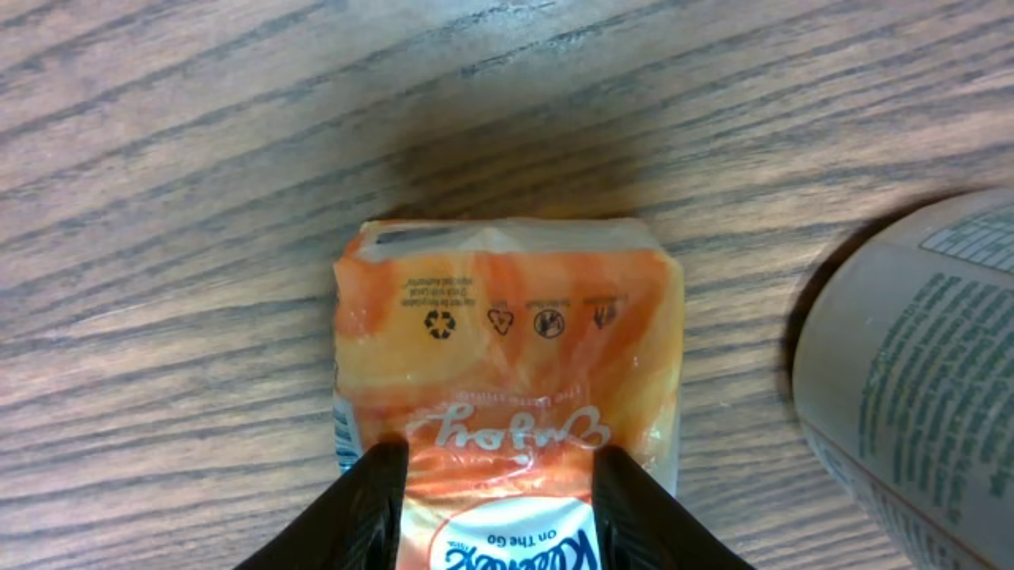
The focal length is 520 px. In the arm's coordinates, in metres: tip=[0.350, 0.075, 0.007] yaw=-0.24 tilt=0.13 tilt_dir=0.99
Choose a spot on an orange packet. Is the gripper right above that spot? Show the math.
Orange packet: at (509, 317)
Spot straight below the gripper: (501, 471)
Error right in the image: about 0.001 m
Error up in the image: about 0.032 m
Image right, in the arm's axes = (cos(yaw), sin(yaw)) = (cos(-0.24), sin(-0.24)) = (0.971, -0.238)
Image up, in the arm's axes = (-sin(yaw), cos(yaw)) = (0.238, 0.971)
Move = error right * image right + error up * image up = 0.001 * (0.971, -0.238) + 0.032 * (0.238, 0.971) = (0.009, 0.031) m
Goal = tip + move = (0.350, 0.075) + (0.009, 0.031) = (0.359, 0.106) m
Distance to move = sqrt(0.009^2 + 0.031^2) = 0.032 m
Lined up (within 0.02 m)? 0.032 >= 0.02, so no
